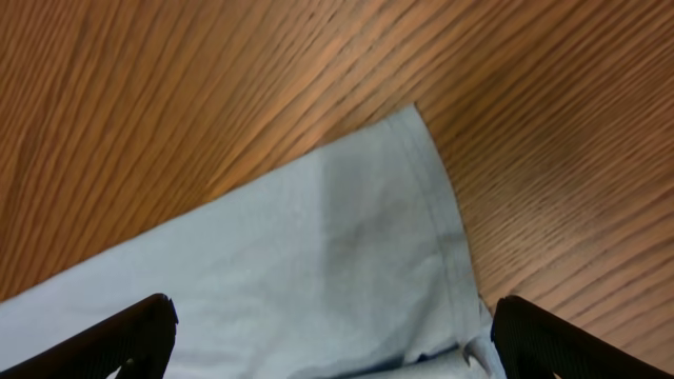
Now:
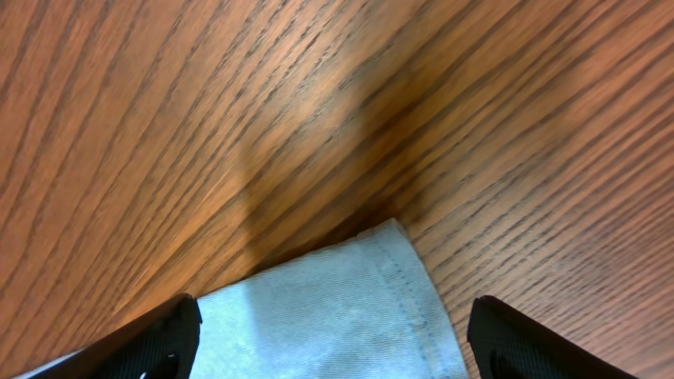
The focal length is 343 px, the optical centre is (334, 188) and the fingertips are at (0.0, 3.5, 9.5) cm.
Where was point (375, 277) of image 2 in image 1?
[399, 152]
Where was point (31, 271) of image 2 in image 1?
[154, 152]
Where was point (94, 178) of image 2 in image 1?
[205, 79]
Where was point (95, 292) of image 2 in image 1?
[196, 168]
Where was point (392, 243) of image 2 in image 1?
[411, 123]
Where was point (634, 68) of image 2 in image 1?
out of view
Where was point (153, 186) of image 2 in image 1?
[245, 85]
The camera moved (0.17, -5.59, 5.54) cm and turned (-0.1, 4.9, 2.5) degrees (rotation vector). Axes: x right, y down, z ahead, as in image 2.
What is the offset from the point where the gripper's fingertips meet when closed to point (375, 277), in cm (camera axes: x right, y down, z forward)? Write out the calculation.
Same point in image 1: (399, 152)
Lens distortion: small
Corrected for the turn = (399, 152) rotated by (0.1, -4.9, -2.5) degrees = (367, 150)
Parallax in y = 150 − 277 = -127 px
Pixels from centre = 150 − 188 = -38 px
Depth = (focal length × move down − pixels from centre × move ahead) / parallax = (343 × (-5.59) − (-38) × 5.54) / (-127) = (-1917.37 − (-210.52)) / (-127) = -1706.85 / (-127) = 13.4 cm
Right of the camera = (x − centre x) × depth / focal length = (375 − 334) × 13.4 / 343 = 1.6 cm
Down from the camera = (y − centre y) × depth / focal length = (277 − 188) × 13.4 / 343 = 3.5 cm
From the fingertips = (right, down, depth) − fingertips = (1.6, 3.5, 13.4) − (0.0, 3.5, 9.5) = (1.6, 0.0, 3.9) cm
Between the fingers? no
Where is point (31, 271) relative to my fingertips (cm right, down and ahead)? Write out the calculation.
Same point in image 1: (154, 152)
Lens distortion: small
Corrected for the turn = (154, 152) rotated by (0.1, -4.9, -2.5) degrees = (113, 158)
Parallax in y = 158 − 271 = -113 px
Pixels from centre = 158 − 188 = -30 px
Depth = (focal length × move down − pixels from centre × move ahead) / parallax = (343 × (-5.59) − (-30) × 5.54) / (-113) = (-1917.37 − (-166.2)) / (-113) = -1751.17 / (-113) = 15.5 cm
Right of the camera ≈ -13.9 cm
Down from the camera ≈ 3.8 cm
From the fingertips = (right, down, depth) − fingertips = (-13.9, 3.8, 15.5) − (0.0, 3.5, 9.5) = (-13.9, 0.3, 6.0) cm
Between the fingers? no
